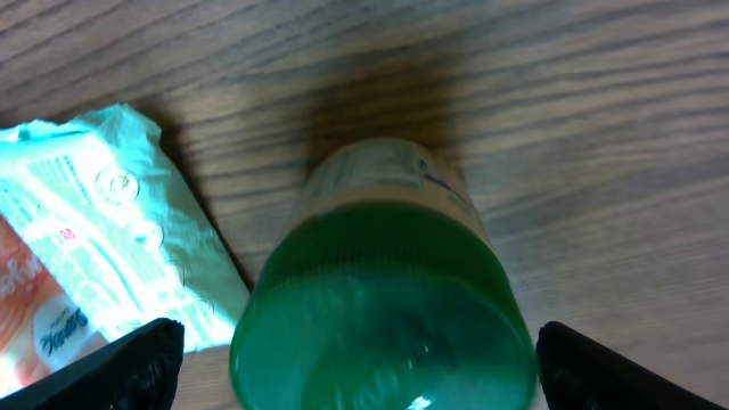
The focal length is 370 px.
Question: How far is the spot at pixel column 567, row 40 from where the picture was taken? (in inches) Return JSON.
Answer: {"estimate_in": 4.8}

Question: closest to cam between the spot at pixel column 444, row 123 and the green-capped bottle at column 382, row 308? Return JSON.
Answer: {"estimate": "green-capped bottle at column 382, row 308"}

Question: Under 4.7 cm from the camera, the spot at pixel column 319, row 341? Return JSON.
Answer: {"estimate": false}

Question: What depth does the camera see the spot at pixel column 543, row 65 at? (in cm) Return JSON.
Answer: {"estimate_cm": 12.5}

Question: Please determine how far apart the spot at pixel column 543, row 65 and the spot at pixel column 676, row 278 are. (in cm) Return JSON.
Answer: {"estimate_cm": 11.2}

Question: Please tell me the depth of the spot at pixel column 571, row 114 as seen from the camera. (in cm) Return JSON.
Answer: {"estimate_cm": 13.2}

